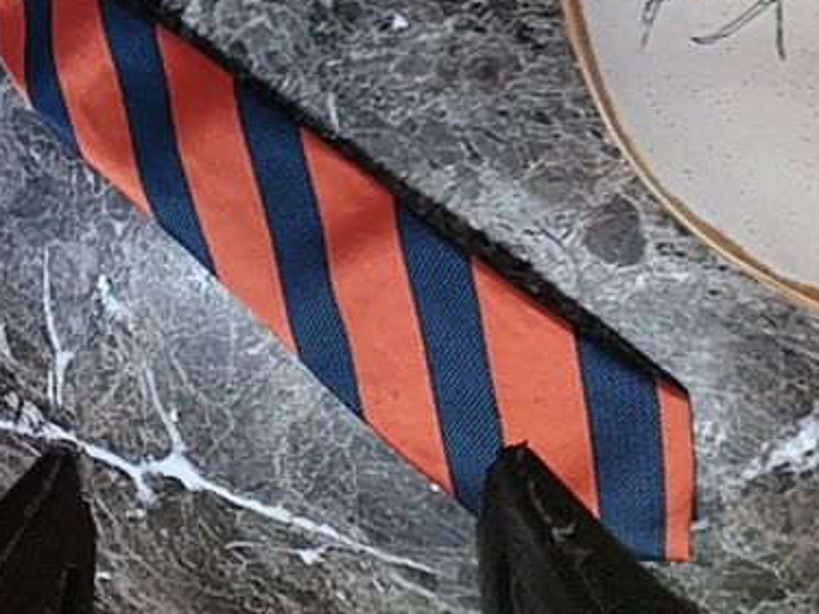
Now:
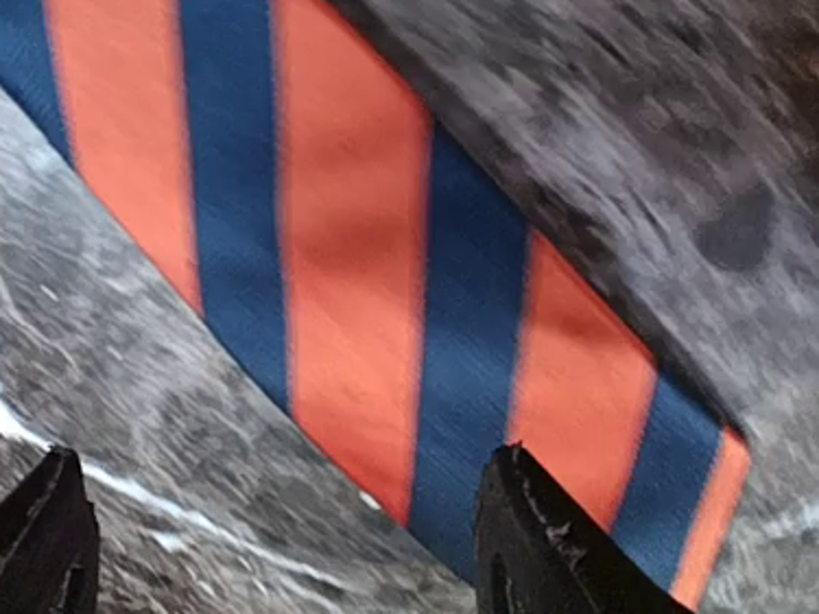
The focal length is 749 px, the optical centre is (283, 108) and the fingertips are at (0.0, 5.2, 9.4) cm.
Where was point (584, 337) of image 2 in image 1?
[524, 325]
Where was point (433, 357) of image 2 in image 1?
[436, 356]
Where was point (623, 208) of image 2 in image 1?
[533, 235]
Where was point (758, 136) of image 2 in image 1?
[605, 166]
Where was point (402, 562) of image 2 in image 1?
[470, 541]
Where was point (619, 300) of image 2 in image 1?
[547, 297]
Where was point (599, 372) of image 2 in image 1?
[543, 349]
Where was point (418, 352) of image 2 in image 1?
[426, 354]
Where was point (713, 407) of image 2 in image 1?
[643, 367]
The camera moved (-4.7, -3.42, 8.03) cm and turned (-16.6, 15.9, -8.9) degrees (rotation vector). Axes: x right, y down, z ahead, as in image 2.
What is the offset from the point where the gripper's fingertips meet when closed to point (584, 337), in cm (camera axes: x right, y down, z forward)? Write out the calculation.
In image 1: (524, 325)
Lens distortion: noticeable, but triangulation still works here
With the camera's turn undone = (524, 325) rotated by (16.6, -15.9, 8.9) degrees = (286, 113)
Disparity in x = 286 − 584 = -298 px
Pixels from centre = 286 − 283 = 3 px
Depth = (focal length × move right − pixels from centre × move ahead) ÷ disparity = (749 × (-4.7) − 3 × 8.03) ÷ (-298) = (-3520.3 − 24.09) ÷ (-298) = -3544.39 ÷ (-298) = 11.9 cm
Right of the camera ≈ 5.2 cm
Down from the camera ≈ 4.0 cm
From the fingertips = (right, down, depth) − fingertips = (5.2, 4.0, 11.9) − (0.0, 5.2, 9.4) = (5.2, -1.2, 2.5) cm
If I closed now, would that point be between the fingertips? no
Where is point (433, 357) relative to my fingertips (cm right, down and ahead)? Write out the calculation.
In image 1: (436, 356)
Lens distortion: small
With the camera's turn undone = (436, 356) rotated by (16.6, -15.9, 8.9) degrees = (202, 132)
Disparity in x = 202 − 433 = -231 px
Pixels from centre = 202 − 283 = -81 px
Depth = (focal length × move right − pixels from centre × move ahead) ÷ disparity = (749 × (-4.7) − (-81) × 8.03) ÷ (-231) = (-3520.3 − (-650.43)) ÷ (-231) = -2869.87 ÷ (-231) = 12.4 cm
Right of the camera ≈ 2.6 cm
Down from the camera ≈ 4.3 cm
From the fingertips = (right, down, depth) − fingertips = (2.6, 4.3, 12.4) − (0.0, 5.2, 9.4) = (2.6, -0.9, 3.0) cm
If I closed now, would that point be between the fingertips? no
